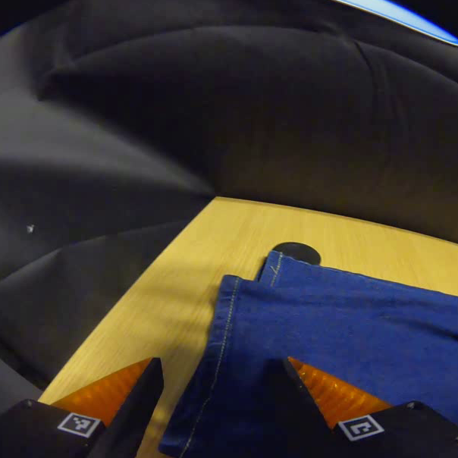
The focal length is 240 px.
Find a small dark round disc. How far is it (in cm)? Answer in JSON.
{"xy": [296, 249], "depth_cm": 28.3}
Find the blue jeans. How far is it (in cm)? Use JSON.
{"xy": [387, 321], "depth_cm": 18.4}
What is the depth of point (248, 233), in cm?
31.5
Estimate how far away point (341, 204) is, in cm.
33.0
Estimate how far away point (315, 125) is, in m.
0.223
